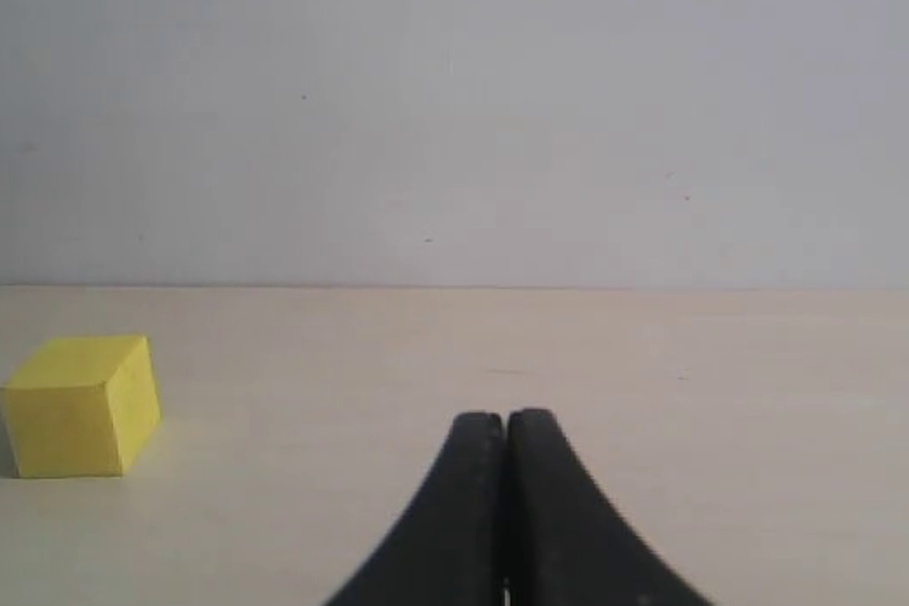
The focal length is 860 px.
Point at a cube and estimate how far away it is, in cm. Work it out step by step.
Location: (80, 404)
Edge pixels: (77, 336), (82, 473)
Size in the image = sqrt((82 - 77)^2 + (473 - 336)^2) = 137 px
Actual size ≈ 7.5 cm
Depth = focal length * actual size / size in the image = 860 * 7.5 / 137 = 47.1 cm
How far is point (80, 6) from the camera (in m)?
0.639
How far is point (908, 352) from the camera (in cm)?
58.6
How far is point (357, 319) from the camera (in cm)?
64.0
